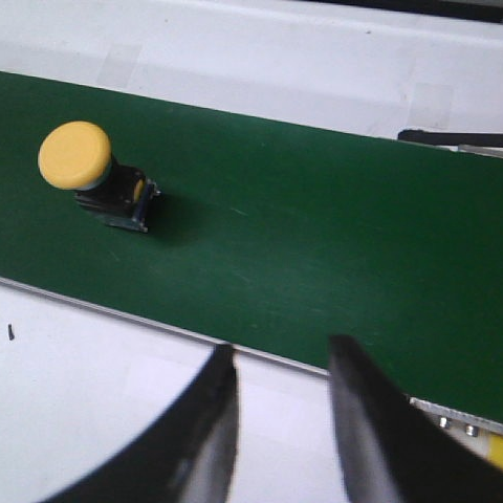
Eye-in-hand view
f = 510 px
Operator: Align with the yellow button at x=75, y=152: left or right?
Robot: Left!
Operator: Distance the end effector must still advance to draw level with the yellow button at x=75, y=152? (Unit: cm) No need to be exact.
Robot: 16 cm or so.
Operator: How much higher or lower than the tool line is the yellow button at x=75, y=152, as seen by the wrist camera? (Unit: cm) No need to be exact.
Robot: A correction of 2 cm up.
